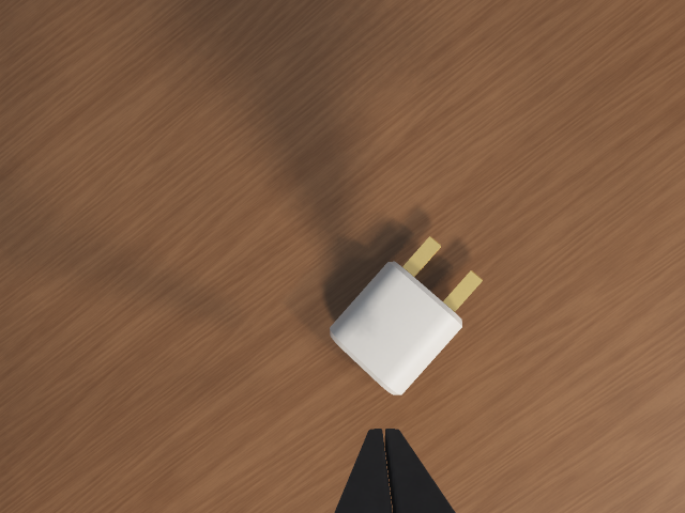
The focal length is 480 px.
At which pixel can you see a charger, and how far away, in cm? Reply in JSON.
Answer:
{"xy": [400, 322], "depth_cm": 19.1}

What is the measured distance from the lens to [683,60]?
20.6 centimetres

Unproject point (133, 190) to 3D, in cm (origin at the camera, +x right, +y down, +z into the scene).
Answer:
(-10.6, -3.3, 24.3)

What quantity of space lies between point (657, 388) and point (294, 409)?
150mm

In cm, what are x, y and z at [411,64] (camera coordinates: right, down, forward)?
(3.3, -9.1, 22.6)

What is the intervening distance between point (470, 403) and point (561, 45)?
164 mm

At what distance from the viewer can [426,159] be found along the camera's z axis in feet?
0.72

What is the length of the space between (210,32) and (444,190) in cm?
14.6

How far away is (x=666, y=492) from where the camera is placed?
0.19 metres

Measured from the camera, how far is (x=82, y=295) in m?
0.24

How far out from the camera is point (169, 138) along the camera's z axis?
0.797 feet

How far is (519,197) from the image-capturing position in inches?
8.27

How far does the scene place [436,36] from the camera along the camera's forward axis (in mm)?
226

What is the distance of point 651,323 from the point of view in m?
0.20

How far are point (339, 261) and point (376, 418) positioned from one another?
7.1 centimetres

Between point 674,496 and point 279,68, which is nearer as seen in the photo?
point 674,496

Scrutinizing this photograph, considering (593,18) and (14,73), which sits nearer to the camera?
(593,18)

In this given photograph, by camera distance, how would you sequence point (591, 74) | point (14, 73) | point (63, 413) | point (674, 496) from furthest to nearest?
point (14, 73) → point (63, 413) → point (591, 74) → point (674, 496)
